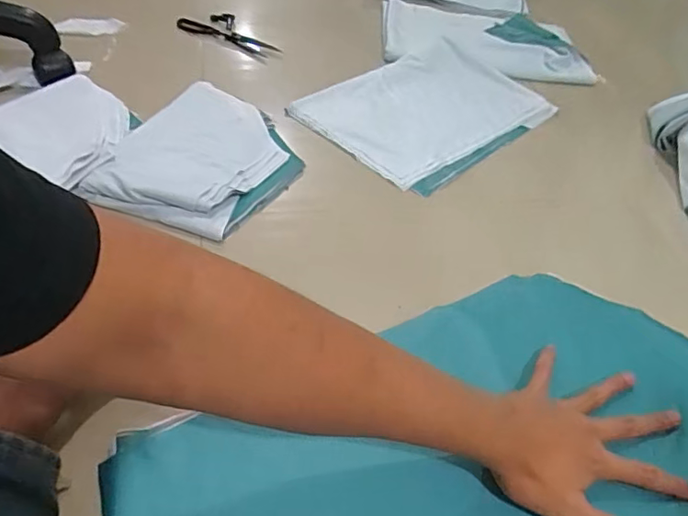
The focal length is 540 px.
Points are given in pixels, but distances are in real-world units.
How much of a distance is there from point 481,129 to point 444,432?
0.582 m

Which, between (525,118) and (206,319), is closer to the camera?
(206,319)

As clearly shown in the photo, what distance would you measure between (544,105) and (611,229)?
0.262 meters

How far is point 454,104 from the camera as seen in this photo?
0.890 metres

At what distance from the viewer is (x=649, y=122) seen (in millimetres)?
917

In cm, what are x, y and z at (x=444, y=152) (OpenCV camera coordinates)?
(14.7, -15.4, 79.3)

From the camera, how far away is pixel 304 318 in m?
0.319

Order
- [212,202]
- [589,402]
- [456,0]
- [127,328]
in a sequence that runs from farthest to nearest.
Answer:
[456,0]
[212,202]
[589,402]
[127,328]

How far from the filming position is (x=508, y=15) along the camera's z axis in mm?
1184

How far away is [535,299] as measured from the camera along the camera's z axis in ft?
1.914

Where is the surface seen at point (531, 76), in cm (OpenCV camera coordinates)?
(35.4, -34.3, 101.6)

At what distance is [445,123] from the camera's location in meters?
0.840

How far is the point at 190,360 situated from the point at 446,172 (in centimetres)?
55.8

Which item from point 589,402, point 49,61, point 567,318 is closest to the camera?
point 589,402

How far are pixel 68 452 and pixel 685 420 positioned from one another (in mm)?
544

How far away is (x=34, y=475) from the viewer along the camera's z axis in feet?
1.282

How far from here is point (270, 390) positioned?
318 mm

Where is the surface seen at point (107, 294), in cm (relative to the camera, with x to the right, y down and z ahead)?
(-10.9, 1.7, 25.7)

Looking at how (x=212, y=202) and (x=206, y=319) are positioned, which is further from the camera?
(x=212, y=202)

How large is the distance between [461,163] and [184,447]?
0.539 metres

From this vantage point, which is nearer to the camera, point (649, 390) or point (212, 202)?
point (649, 390)

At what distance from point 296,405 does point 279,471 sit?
0.151 m

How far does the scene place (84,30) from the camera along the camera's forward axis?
1009 mm
